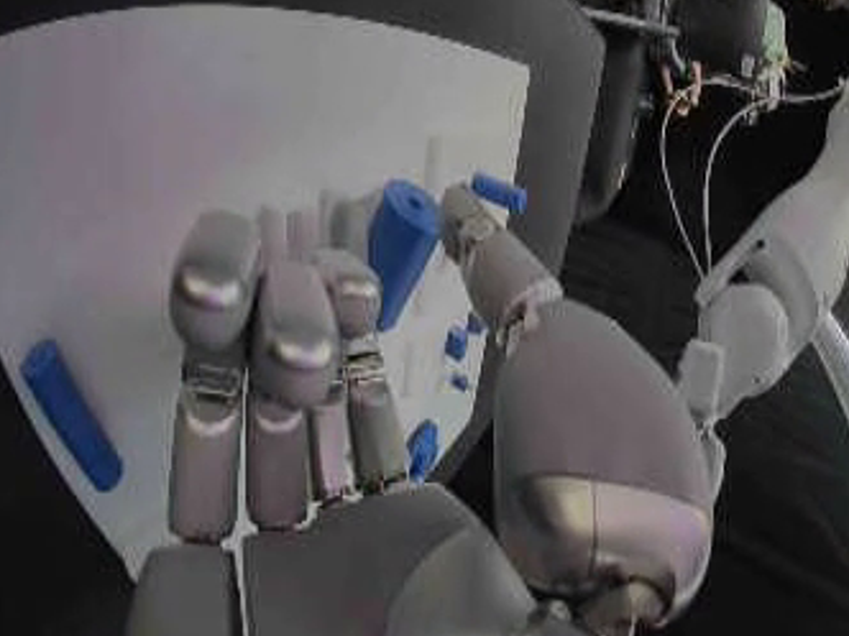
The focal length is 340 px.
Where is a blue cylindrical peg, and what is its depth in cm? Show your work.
Position in the image: (402, 249)
Edges: (368, 246), (424, 265)
Size in the image = √((424 − 368)² + (265 − 246)²) = 59 px
Physical size ≈ 2.9 cm
Depth = focal length × physical size ÷ size in the image = 340 × 2.9 ÷ 59 = 16.7 cm
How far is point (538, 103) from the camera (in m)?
0.343
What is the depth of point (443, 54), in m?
0.195
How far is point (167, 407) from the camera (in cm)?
12.1
